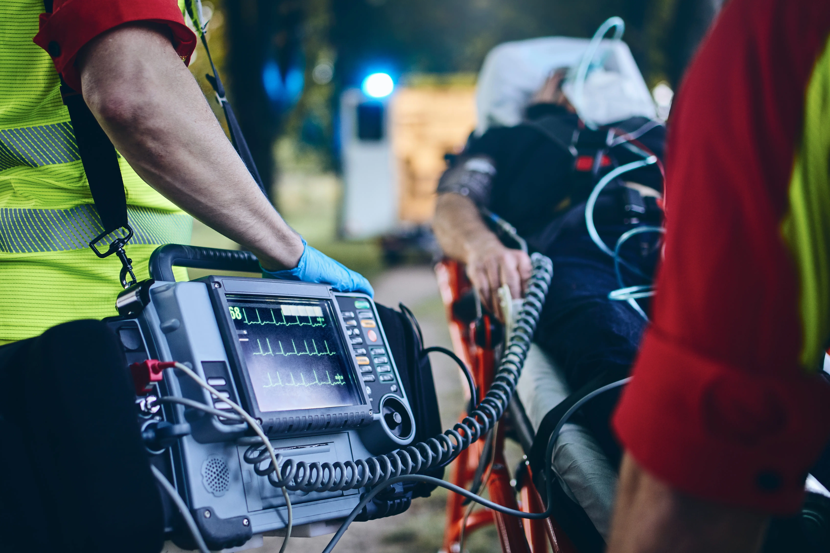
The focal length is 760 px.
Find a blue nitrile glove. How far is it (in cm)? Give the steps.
Pixel: (323, 273)
Edges: (260, 265), (371, 285)
Apparent span = √((371 − 260)² + (285 − 265)²) = 113 px
Physical span ≈ 16.0 cm
Depth = focal length × physical span / apparent span = 760 × 16.0 / 113 = 107.6 cm
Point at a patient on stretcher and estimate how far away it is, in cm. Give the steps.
Pixel: (556, 229)
Edges: (536, 93), (616, 464)
Apparent span = √((616 − 536)² + (464 − 93)²) = 380 px
Physical span ≈ 80.9 cm
Depth = focal length × physical span / apparent span = 760 × 80.9 / 380 = 161.8 cm
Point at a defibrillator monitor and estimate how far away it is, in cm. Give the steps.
Pixel: (293, 353)
Edges: (236, 297), (346, 405)
Apparent span = √((346 − 236)² + (405 − 297)²) = 154 px
Physical span ≈ 18.8 cm
Depth = focal length × physical span / apparent span = 760 × 18.8 / 154 = 92.8 cm
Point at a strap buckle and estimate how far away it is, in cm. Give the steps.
Pixel: (119, 253)
Edges: (105, 230), (132, 284)
Apparent span = √((132 − 105)² + (284 − 230)²) = 60 px
Physical span ≈ 7.5 cm
Depth = focal length × physical span / apparent span = 760 × 7.5 / 60 = 95.0 cm
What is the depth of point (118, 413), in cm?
73.7
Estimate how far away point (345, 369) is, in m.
0.97
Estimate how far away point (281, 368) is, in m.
0.91
